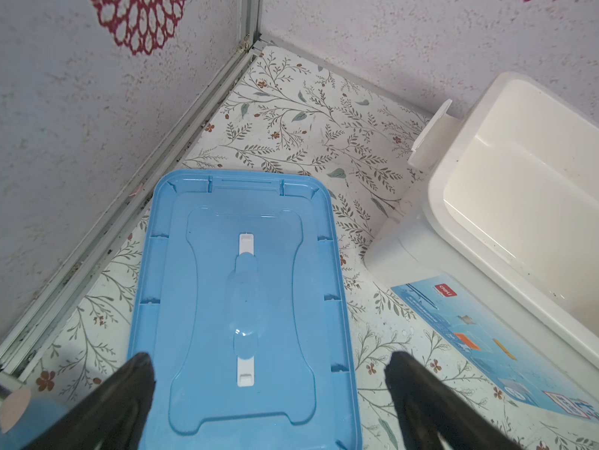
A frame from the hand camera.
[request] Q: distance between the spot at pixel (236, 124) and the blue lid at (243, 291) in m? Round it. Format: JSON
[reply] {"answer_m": 0.25}
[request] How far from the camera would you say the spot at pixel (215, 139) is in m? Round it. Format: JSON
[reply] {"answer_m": 0.38}
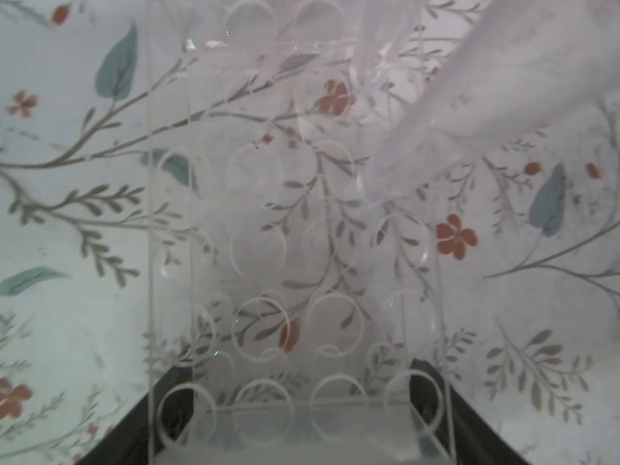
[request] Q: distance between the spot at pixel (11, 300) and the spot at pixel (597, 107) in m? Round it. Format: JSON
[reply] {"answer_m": 0.26}
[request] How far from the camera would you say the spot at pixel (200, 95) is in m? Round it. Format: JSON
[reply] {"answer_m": 0.11}
